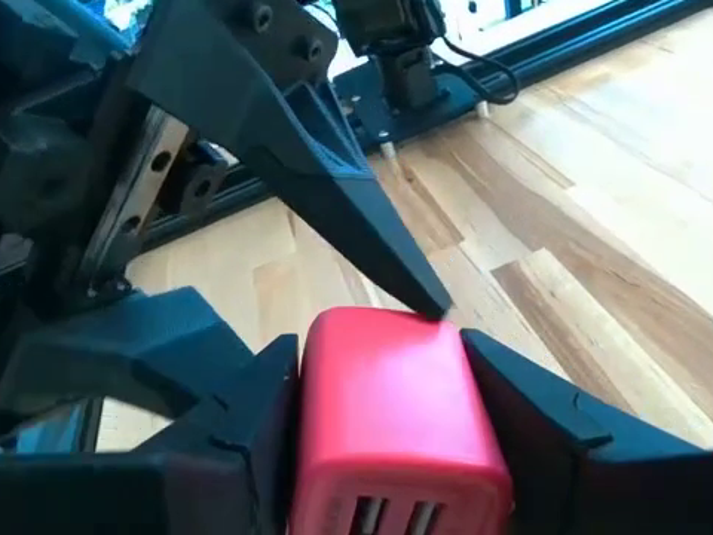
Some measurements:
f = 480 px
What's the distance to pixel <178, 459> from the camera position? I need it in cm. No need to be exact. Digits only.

4

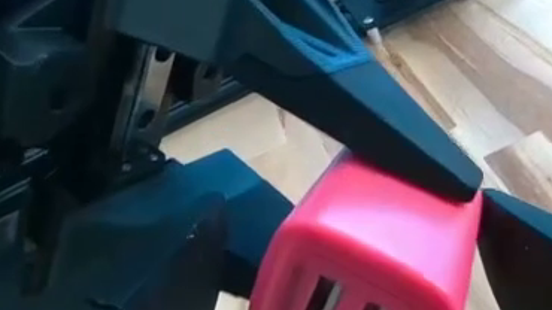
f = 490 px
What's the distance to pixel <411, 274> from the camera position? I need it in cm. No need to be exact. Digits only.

7

